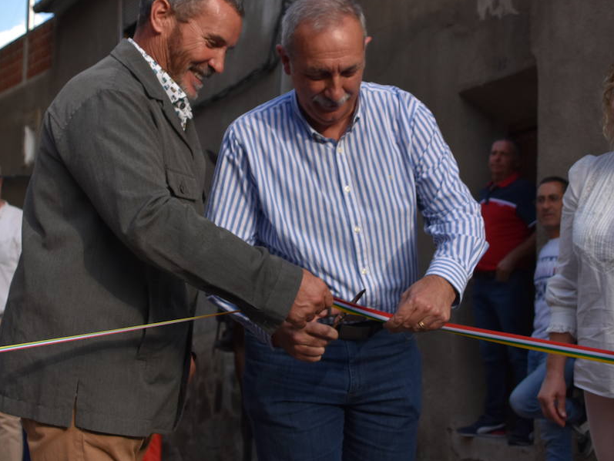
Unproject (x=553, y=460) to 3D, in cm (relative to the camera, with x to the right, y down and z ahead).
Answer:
(124, 116, 548)

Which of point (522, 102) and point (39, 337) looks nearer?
point (39, 337)

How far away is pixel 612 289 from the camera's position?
129 inches

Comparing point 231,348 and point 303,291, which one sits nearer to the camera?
point 303,291

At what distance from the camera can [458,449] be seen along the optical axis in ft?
24.5

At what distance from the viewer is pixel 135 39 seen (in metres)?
2.90

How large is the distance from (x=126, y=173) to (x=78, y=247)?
0.24 meters

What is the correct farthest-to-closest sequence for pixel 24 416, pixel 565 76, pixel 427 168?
pixel 565 76 > pixel 427 168 > pixel 24 416

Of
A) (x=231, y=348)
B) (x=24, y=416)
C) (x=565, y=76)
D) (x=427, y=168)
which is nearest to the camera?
(x=24, y=416)

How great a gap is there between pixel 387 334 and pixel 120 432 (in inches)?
32.2

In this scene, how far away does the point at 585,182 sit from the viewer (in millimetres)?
3535

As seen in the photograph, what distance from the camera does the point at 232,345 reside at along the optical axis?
7266mm

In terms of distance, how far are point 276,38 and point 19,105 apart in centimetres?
987

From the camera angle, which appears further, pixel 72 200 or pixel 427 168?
pixel 427 168

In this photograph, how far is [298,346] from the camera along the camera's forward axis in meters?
2.77

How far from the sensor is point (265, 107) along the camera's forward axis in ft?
10.6

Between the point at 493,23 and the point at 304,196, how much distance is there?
460cm

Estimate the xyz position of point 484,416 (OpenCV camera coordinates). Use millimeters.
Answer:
(1199, 1253, 7334)

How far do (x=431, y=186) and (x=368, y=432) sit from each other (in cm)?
72

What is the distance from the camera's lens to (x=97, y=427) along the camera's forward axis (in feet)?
8.51

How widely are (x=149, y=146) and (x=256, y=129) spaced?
615 millimetres

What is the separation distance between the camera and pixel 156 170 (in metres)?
2.60

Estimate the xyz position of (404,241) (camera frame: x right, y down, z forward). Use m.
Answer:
(0.28, 0.03, 3.12)
